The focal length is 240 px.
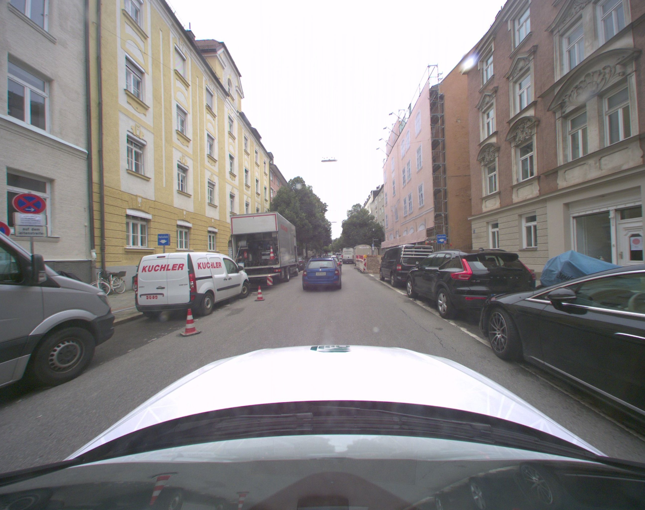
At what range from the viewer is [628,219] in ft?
26.2

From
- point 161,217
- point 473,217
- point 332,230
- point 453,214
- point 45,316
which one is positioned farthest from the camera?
point 332,230

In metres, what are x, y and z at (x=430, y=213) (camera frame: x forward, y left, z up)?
(20.52, -8.79, 3.34)

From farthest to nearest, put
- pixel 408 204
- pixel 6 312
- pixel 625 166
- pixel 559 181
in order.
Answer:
pixel 408 204
pixel 559 181
pixel 625 166
pixel 6 312

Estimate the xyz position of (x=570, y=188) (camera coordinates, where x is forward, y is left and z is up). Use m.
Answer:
(9.38, -9.45, 2.51)

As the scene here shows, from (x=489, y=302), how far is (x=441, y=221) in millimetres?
19503

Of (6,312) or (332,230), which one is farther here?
(332,230)

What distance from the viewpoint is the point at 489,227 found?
15.0m

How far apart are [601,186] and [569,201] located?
1204 millimetres

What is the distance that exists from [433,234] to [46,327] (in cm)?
2479

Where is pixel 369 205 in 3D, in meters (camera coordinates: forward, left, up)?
(65.73, -11.64, 12.80)

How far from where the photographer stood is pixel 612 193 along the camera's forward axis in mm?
8253

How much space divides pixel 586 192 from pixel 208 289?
13.5m

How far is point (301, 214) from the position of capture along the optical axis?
29.6 m

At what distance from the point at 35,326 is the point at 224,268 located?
5.10m

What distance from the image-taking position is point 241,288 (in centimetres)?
903

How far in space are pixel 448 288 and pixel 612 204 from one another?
7.98 metres

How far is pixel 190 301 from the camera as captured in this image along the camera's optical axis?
615 cm

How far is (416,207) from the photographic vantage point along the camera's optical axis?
78.5 ft

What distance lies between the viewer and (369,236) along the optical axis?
45.0 metres

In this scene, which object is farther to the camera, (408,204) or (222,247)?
(408,204)

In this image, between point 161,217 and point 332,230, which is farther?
point 332,230

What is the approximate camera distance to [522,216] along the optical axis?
485 inches
